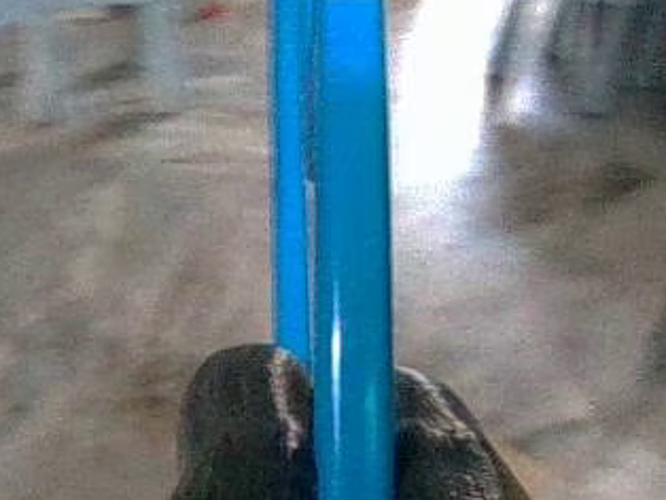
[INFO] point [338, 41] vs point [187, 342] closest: point [338, 41]
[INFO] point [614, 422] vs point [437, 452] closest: point [437, 452]
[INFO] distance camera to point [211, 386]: 8.5 centimeters
